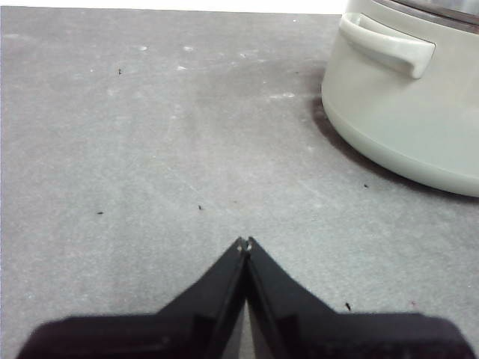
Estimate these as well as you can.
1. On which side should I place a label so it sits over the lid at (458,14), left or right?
right
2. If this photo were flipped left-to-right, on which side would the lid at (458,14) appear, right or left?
left
